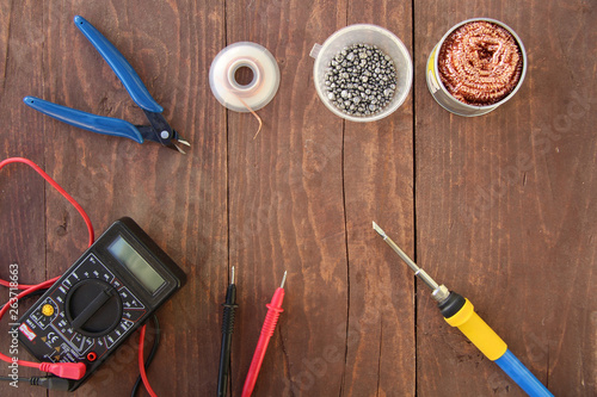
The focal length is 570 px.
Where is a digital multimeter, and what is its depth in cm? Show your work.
Position in the image: (100, 299)
Opposite edges: (36, 357), (158, 247)
Apparent span = sqrt((158 - 36)^2 + (357 - 247)^2) = 164 px
True span: about 12.1 cm
Distance = focal length * true span / apparent span = 570 * 12.1 / 164 = 42.1 cm
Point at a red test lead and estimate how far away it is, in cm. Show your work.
Position in the image: (264, 337)
Opposite edges: (245, 396), (285, 272)
Apparent span = sqrt((285 - 245)^2 + (396 - 272)^2) = 130 px
True span: about 9.9 cm
Distance = focal length * true span / apparent span = 570 * 9.9 / 130 = 43.4 cm
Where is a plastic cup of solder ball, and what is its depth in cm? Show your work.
Position in the image: (370, 39)
Opposite edges: (311, 51), (411, 76)
Apparent span = sqrt((411 - 311)^2 + (76 - 51)^2) = 103 px
True span: about 8.0 cm
Distance = focal length * true span / apparent span = 570 * 8.0 / 103 = 44.3 cm
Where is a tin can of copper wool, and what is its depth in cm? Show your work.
Position in the image: (477, 67)
Opposite edges: (436, 100), (515, 32)
Apparent span = sqrt((515 - 436)^2 + (100 - 32)^2) = 104 px
True span: about 7.5 cm
Distance = focal length * true span / apparent span = 570 * 7.5 / 104 = 41.1 cm
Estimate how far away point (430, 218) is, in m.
0.45
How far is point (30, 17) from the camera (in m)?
0.46
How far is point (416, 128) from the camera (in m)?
0.44
